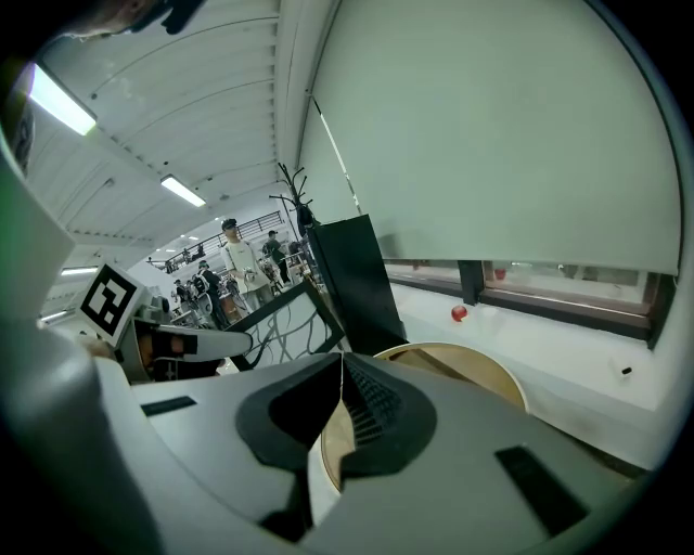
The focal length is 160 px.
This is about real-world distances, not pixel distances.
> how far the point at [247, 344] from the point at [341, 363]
0.133 metres
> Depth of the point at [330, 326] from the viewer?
0.251 metres
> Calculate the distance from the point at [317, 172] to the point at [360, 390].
2.370 metres
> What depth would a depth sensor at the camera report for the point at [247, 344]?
0.168 metres
